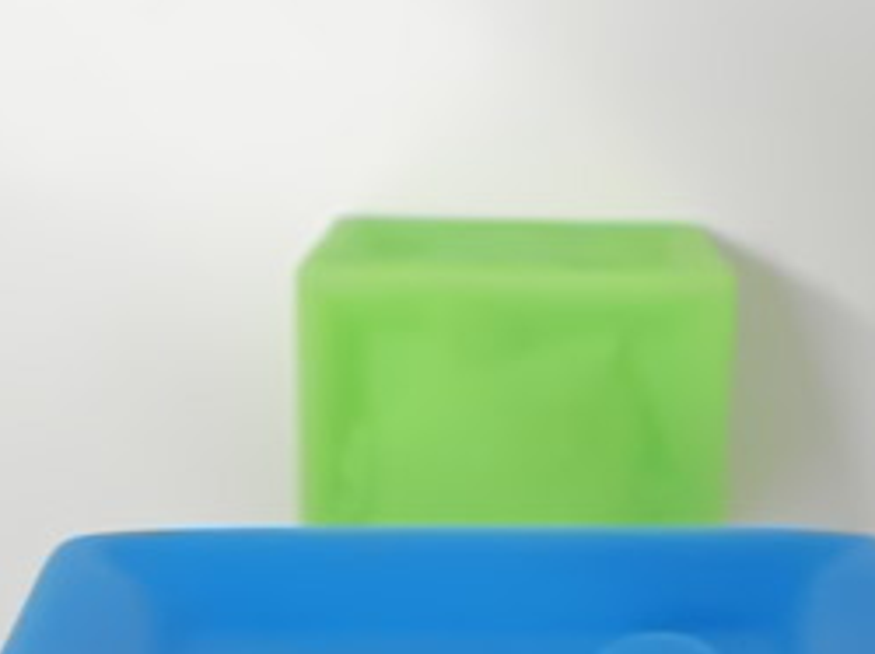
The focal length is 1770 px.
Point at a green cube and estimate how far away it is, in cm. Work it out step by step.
Location: (498, 368)
Edge pixels: (302, 370), (729, 370)
Apparent size = 729 - 302 = 427 px
Physical size ~ 5.2 cm
Depth = focal length * physical size / apparent size = 1770 * 5.2 / 427 = 21.6 cm
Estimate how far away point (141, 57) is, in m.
0.26
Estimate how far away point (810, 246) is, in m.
0.26
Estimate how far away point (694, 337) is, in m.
0.22
